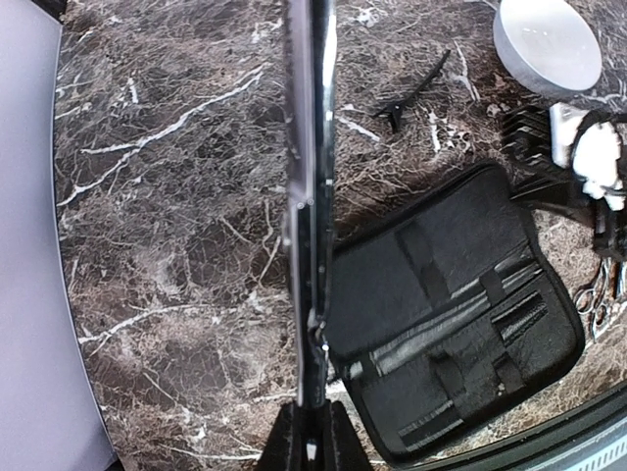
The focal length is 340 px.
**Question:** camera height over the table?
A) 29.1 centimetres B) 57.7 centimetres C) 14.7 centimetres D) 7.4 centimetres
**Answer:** A

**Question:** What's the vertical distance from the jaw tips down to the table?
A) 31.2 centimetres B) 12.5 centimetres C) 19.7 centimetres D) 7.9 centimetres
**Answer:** C

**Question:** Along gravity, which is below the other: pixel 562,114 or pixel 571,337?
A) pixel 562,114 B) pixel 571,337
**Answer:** B

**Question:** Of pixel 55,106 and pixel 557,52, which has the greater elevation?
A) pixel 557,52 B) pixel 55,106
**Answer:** A

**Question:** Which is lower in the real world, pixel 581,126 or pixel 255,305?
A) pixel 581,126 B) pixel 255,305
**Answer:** B

